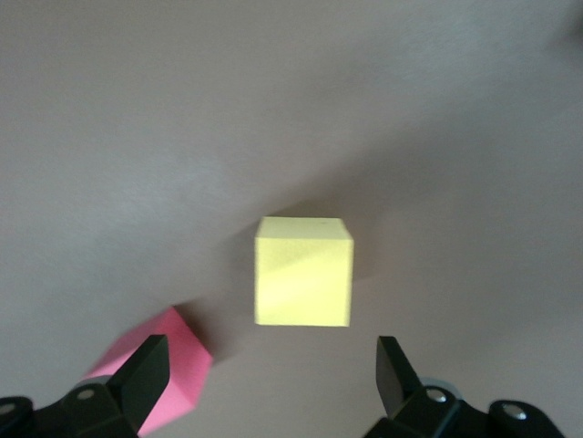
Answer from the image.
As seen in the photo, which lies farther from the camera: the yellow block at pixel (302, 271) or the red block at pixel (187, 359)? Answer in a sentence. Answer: Comparing the red block at pixel (187, 359) and the yellow block at pixel (302, 271), the more distant object is the red block.
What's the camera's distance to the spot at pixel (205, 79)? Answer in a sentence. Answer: The camera depth at the spot at pixel (205, 79) is 25.8 centimetres.
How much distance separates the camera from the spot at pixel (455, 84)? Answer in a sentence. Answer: The camera depth at the spot at pixel (455, 84) is 26.0 centimetres.
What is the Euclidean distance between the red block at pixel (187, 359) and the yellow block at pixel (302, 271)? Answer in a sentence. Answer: Between the red block at pixel (187, 359) and the yellow block at pixel (302, 271), the distance is 12.9 centimetres.
